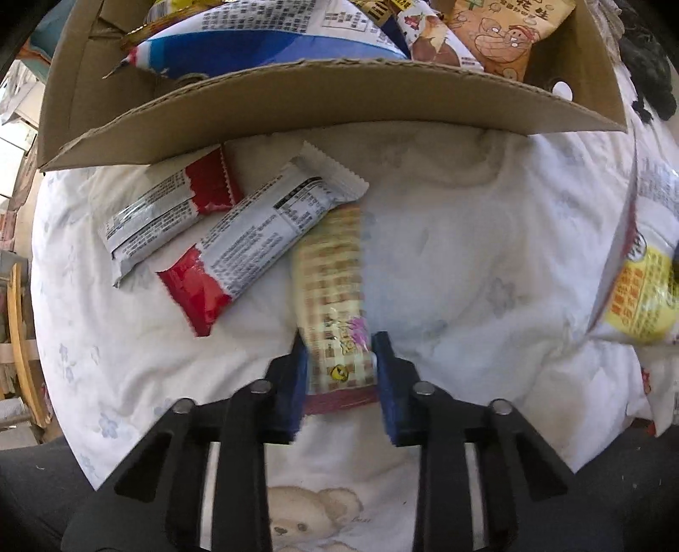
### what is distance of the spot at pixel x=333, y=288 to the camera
109 millimetres

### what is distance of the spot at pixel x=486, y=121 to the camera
112 millimetres

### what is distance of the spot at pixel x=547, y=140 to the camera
133 millimetres

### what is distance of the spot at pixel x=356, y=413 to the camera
111 millimetres

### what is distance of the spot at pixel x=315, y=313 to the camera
108 millimetres

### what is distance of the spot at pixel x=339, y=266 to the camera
111 millimetres

